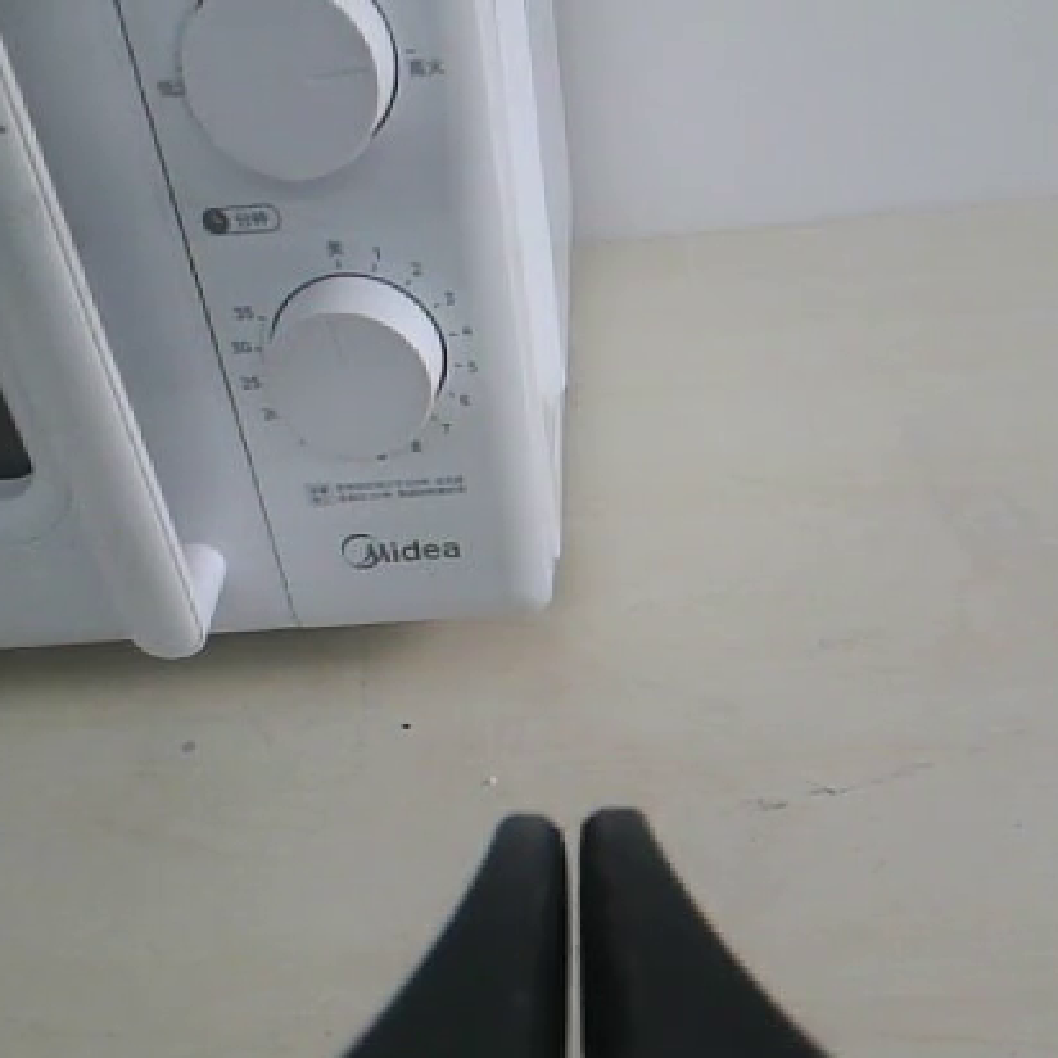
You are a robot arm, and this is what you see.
To grasp the knob panel seen at (355, 368), what opening width is needed (cm)? Round it.
5 centimetres
